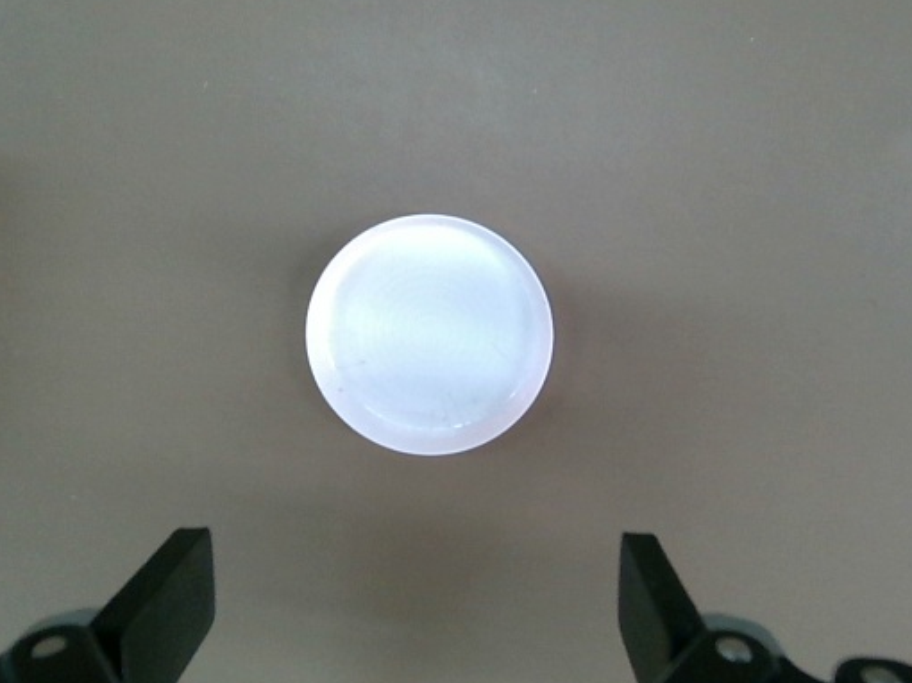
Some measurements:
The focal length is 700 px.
- fingertips to the pink plate at column 430, row 331, forward component along the gripper's pointing direction only?
A: 636mm
B: 367mm
- B
